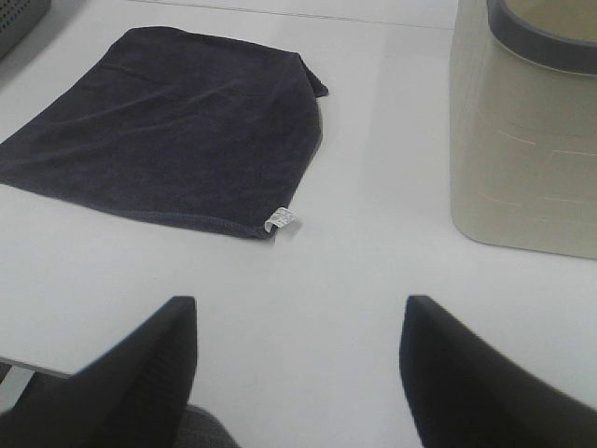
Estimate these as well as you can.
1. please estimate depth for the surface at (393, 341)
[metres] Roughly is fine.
around 0.36 metres
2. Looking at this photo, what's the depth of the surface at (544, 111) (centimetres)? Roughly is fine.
around 30 centimetres
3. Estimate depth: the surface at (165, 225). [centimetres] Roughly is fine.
around 44 centimetres
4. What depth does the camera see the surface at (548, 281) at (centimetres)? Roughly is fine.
around 40 centimetres
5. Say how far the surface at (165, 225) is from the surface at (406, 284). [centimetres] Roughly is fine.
around 23 centimetres
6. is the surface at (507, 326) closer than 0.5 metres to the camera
yep
